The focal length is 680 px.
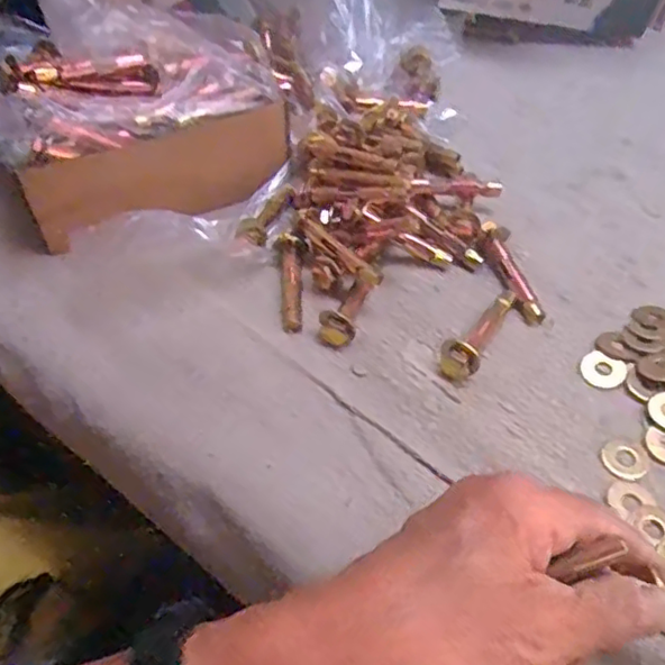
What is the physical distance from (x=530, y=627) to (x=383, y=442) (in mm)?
118

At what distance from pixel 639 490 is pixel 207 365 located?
8.19 inches

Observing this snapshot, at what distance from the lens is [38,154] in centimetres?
35.1

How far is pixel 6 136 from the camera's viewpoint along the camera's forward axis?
0.333 metres

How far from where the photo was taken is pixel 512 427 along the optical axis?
32.0 cm

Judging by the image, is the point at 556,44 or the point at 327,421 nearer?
the point at 327,421

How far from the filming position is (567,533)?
22.2 cm

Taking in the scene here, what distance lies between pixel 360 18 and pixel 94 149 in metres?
0.202

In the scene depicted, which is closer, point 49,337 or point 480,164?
point 49,337

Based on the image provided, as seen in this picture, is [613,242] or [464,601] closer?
[464,601]

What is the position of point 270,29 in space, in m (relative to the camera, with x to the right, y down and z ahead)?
(-0.046, -0.221, 0.499)

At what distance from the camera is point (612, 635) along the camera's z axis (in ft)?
0.710

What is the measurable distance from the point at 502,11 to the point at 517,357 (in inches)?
12.33

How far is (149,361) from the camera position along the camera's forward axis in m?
0.348

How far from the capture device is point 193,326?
35.5 cm

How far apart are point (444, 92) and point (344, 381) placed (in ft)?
0.866

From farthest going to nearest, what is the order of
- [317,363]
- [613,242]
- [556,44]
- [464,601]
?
[556,44], [613,242], [317,363], [464,601]

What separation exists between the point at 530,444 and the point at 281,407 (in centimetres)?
11.7

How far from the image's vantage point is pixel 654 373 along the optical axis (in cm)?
33.3

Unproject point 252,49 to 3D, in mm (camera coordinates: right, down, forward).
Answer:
(-46, -162, 391)

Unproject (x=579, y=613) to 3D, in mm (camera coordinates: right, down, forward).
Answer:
(77, 88, 213)

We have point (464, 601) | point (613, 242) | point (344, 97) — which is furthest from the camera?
point (344, 97)

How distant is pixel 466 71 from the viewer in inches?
20.09
